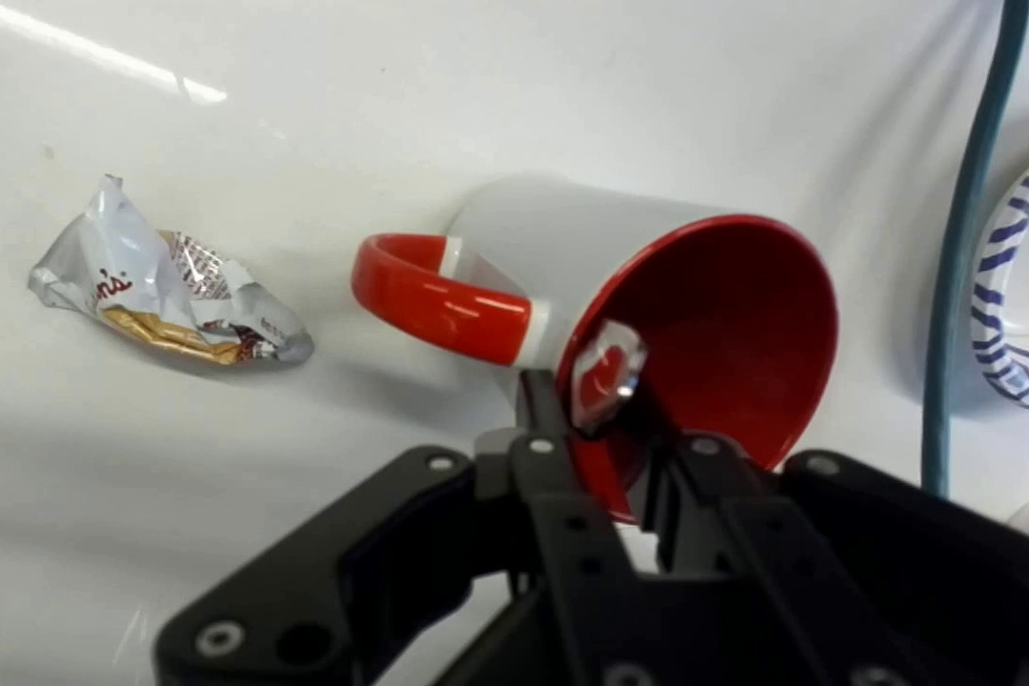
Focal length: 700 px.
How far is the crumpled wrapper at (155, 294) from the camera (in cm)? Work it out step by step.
Actual span ≈ 7.0 cm
Edge pixels: (65, 229), (249, 362)
Span in the image = √((249 - 65)² + (362 - 229)²) = 227 px
Distance from the camera = focal length × actual span / span in the image = 700 × 7.0 / 227 = 21.6 cm
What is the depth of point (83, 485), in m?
0.28
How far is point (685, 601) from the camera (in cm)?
9.1
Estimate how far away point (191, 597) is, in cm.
31.2
